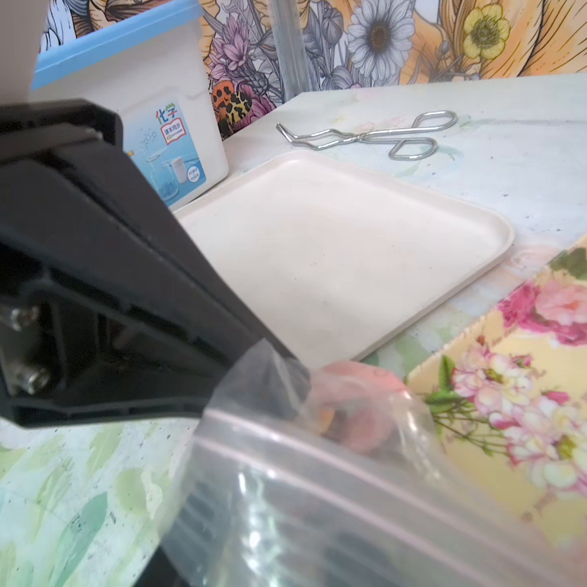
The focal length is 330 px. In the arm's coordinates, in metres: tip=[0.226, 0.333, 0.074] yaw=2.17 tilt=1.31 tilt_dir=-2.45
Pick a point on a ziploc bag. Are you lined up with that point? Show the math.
Ziploc bag: at (330, 498)
Where the gripper would land, going straight down: (314, 553)
Error right in the image ~ 0.022 m
Error up in the image ~ -0.015 m (as if seen from straight overhead; perspective puts the point's pixel above the landing spot)
Image right, in the arm's axes = (cos(yaw), sin(yaw)) = (cos(2.17), sin(2.17)) = (-0.564, 0.826)
Image up, in the arm's axes = (-sin(yaw), cos(yaw)) = (-0.826, -0.564)
Move = error right * image right + error up * image up = 0.022 * (-0.564, 0.826) + (-0.015) * (-0.826, -0.564) = (0.000, 0.027) m
New position = tip + move = (0.226, 0.333) + (0.000, 0.027) = (0.226, 0.360) m
Distance to move = sqrt(0.000**2 + 0.027**2) = 0.027 m
Lined up (within 0.02 m)? 0.027 >= 0.02, so no
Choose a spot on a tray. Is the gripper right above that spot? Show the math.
Tray: at (532, 386)
Where the gripper would land, going straight down: (314, 553)
Error right in the image ~ 0.108 m
Error up in the image ~ 0.055 m
Image right, in the arm's axes = (cos(yaw), sin(yaw)) = (cos(2.17), sin(2.17)) = (-0.564, 0.826)
Image up, in the arm's axes = (-sin(yaw), cos(yaw)) = (-0.826, -0.564)
Move = error right * image right + error up * image up = 0.108 * (-0.564, 0.826) + 0.055 * (-0.826, -0.564) = (-0.106, 0.058) m
New position = tip + move = (0.226, 0.333) + (-0.106, 0.058) = (0.120, 0.391) m
Distance to move = sqrt((-0.106)**2 + 0.058**2) = 0.121 m
Lined up (within 0.02 m)? 0.121 >= 0.02, so no
